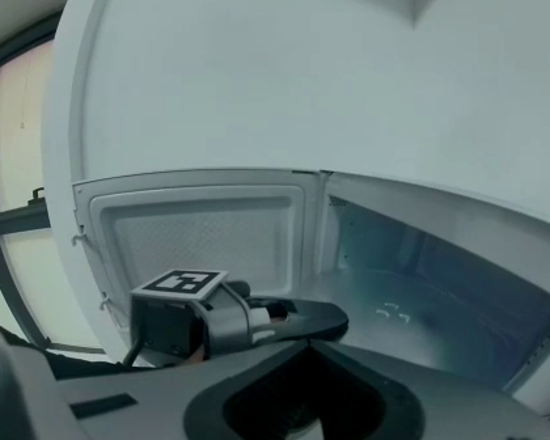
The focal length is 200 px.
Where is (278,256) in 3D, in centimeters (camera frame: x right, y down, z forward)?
(0.4, 5.6, 30.6)

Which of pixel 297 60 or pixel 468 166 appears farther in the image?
pixel 297 60

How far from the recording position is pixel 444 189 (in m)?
0.103

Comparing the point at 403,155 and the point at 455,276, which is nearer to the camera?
the point at 455,276

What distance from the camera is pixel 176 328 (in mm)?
149

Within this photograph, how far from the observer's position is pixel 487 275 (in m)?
0.220

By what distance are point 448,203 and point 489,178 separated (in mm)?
366

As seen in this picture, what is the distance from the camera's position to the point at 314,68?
43.9 cm

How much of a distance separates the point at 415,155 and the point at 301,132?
0.334 metres

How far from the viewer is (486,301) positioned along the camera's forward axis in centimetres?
21.3

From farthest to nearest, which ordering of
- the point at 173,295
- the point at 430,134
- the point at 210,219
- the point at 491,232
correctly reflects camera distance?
the point at 430,134
the point at 210,219
the point at 173,295
the point at 491,232

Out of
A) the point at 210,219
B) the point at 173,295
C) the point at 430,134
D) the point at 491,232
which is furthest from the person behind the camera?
the point at 430,134

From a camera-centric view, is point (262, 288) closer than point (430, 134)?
Yes

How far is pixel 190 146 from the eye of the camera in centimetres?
45.0

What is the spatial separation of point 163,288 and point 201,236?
132mm

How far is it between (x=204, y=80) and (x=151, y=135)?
176 millimetres

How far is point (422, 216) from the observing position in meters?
0.124

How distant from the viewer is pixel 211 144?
1.490 feet

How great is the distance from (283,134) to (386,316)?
443 mm

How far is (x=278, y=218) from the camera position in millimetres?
288

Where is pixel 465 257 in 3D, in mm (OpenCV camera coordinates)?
(360, 64, 266)

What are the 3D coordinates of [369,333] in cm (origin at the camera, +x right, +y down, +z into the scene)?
(13.3, 16.4, 23.4)

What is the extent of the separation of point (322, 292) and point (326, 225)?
119 millimetres
